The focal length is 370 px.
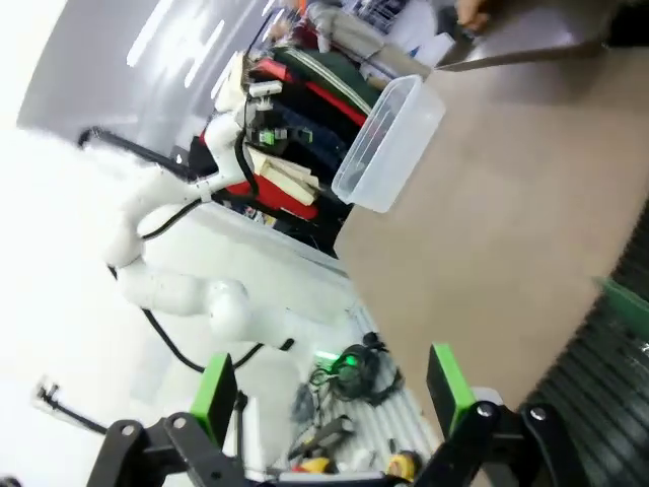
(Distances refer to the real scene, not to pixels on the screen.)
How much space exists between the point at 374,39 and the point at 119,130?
8.634 ft

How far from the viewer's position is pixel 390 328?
601 mm

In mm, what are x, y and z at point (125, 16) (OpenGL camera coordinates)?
(-1507, 1768, -2049)

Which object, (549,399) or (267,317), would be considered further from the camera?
(267,317)

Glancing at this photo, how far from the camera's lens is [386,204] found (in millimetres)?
792

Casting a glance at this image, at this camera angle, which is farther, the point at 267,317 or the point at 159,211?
the point at 159,211

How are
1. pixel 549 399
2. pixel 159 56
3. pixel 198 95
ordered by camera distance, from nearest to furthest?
pixel 549 399, pixel 159 56, pixel 198 95

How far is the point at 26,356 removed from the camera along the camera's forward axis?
5.798 feet

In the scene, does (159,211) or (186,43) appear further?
(186,43)

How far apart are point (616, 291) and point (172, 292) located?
863 millimetres

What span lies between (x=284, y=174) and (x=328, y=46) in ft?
5.338

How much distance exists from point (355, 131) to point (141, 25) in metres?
2.182

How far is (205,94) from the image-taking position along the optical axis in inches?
222.01

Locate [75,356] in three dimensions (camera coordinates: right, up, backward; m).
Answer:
(-1.558, -0.654, -1.843)

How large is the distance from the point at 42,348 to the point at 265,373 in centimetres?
155.8

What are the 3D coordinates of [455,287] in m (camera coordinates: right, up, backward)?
(0.183, -0.050, -0.491)

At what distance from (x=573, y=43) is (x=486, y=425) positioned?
445 mm

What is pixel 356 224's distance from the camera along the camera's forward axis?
949mm

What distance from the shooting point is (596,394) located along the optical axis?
0.228m

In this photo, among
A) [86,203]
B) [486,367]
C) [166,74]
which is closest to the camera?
[486,367]

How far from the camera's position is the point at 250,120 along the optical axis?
2.736 ft

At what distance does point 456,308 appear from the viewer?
471mm

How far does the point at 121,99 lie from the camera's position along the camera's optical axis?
2.863 m
